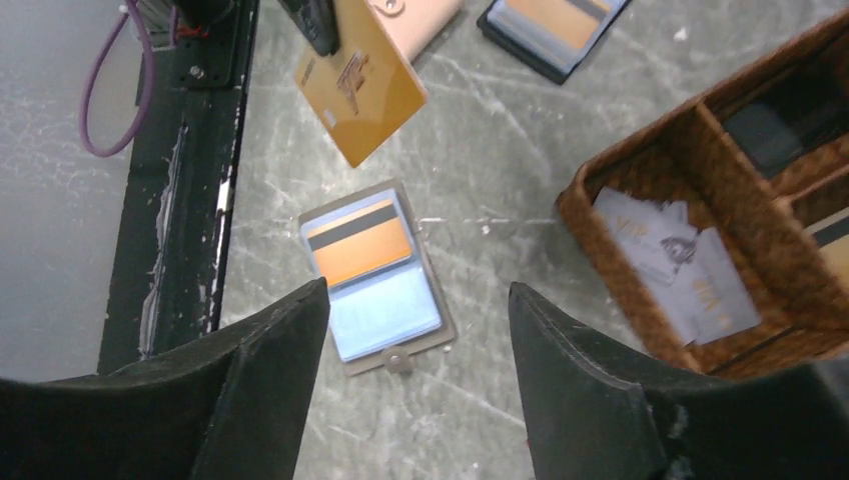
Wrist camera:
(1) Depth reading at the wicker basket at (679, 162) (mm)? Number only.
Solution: 376
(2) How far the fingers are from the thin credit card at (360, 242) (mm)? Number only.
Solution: 251
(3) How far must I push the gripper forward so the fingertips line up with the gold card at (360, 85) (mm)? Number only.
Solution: 74
